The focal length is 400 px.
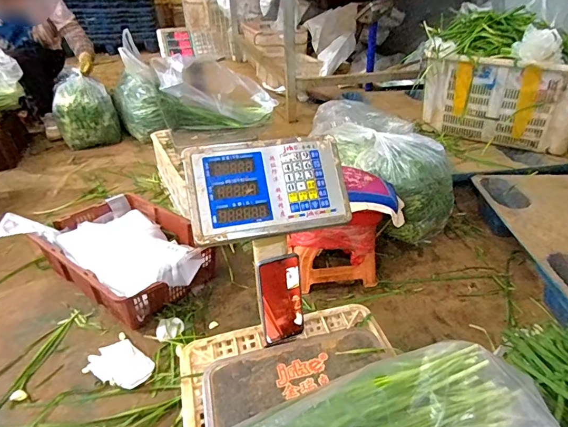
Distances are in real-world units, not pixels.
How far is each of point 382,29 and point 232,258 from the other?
2033 millimetres

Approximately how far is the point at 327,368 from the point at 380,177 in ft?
2.223

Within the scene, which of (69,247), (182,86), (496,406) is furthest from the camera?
(182,86)

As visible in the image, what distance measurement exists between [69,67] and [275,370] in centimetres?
198.9

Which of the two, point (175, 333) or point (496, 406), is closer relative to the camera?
point (496, 406)

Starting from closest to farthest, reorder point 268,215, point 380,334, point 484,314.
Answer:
point 268,215
point 380,334
point 484,314

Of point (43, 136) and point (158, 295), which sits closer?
point (158, 295)

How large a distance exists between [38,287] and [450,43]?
1.594 meters

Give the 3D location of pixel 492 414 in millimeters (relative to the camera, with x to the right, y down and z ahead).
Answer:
(231, 221, 426)

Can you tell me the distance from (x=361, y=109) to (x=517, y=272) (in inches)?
34.80

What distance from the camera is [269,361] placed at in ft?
2.112

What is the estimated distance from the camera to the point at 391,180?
44.73 inches

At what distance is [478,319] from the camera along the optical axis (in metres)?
1.001

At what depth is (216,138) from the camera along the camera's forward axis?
1419mm

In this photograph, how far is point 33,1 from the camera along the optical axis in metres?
1.956

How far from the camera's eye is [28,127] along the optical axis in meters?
2.110

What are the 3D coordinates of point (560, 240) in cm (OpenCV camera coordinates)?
(74.7, 7.4, 103.6)

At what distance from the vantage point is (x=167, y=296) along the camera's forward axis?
1078 millimetres

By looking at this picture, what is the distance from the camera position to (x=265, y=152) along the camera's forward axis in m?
0.620

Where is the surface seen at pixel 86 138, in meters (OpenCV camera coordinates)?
(-0.904, -0.345, 1.916)

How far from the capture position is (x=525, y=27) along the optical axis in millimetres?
1325

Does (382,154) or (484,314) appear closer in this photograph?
(484,314)

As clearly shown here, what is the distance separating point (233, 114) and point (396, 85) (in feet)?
4.068
